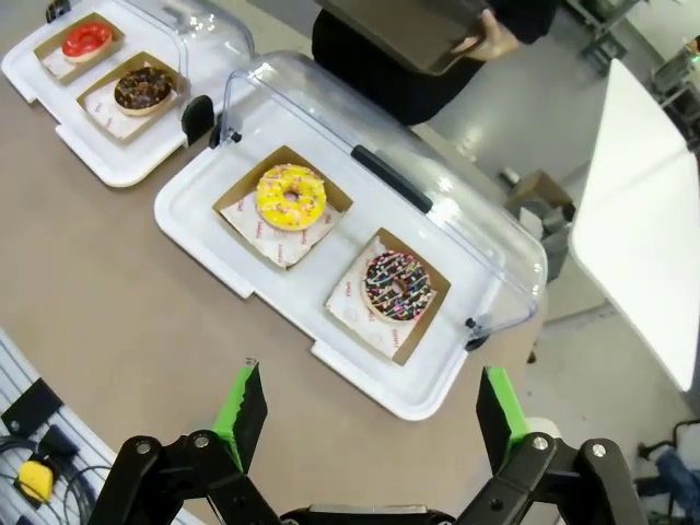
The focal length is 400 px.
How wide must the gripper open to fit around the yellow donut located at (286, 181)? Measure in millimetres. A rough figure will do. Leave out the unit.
91
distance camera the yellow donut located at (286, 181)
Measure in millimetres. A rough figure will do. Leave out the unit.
517
